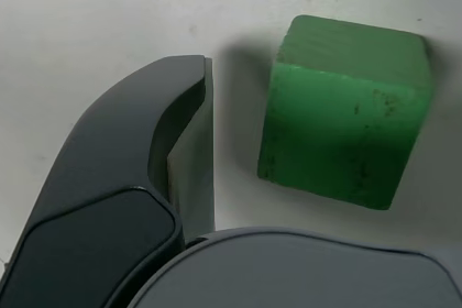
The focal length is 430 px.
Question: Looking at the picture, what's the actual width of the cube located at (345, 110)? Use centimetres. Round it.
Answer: About 4cm

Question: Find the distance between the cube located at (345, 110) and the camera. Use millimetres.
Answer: About 103mm

